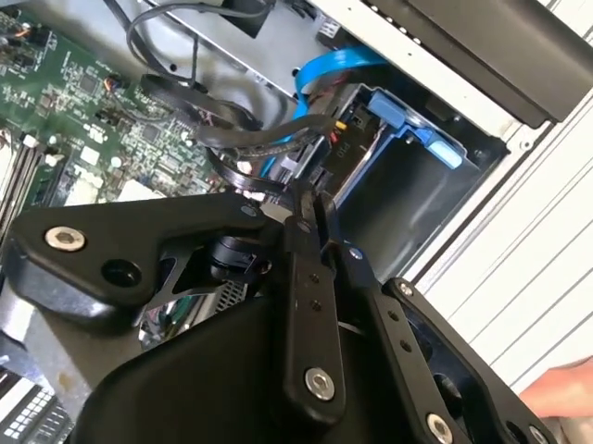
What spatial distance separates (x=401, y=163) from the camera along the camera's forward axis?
0.26 metres

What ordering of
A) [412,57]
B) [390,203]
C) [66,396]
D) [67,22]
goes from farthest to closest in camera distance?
[67,22] > [390,203] > [412,57] > [66,396]

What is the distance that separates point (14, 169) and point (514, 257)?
0.45 m

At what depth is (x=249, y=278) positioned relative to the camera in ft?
0.37

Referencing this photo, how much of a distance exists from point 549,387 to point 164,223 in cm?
59.8

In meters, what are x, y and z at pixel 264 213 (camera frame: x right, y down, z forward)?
(-0.011, -0.003, 0.127)

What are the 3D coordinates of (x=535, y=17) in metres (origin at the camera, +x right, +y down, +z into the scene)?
(0.091, -0.078, 0.138)

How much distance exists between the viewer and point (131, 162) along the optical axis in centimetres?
31.2

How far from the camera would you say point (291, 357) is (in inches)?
2.66

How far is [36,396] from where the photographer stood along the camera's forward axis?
0.34m

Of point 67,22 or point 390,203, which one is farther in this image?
point 67,22

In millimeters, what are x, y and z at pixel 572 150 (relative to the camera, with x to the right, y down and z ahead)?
(233, -59, 305)

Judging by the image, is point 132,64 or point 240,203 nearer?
point 240,203

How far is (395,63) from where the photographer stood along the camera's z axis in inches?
5.56

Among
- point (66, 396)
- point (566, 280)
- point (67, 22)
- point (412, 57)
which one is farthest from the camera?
point (566, 280)

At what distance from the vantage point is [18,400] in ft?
1.08

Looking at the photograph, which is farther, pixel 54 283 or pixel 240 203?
pixel 240 203

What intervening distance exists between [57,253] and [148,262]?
16mm

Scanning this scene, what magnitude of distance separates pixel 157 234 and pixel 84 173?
279mm

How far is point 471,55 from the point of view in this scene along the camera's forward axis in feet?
0.46

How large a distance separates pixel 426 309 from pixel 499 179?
8.0 cm

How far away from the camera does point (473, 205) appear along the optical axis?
164 mm

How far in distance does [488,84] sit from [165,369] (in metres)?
0.15
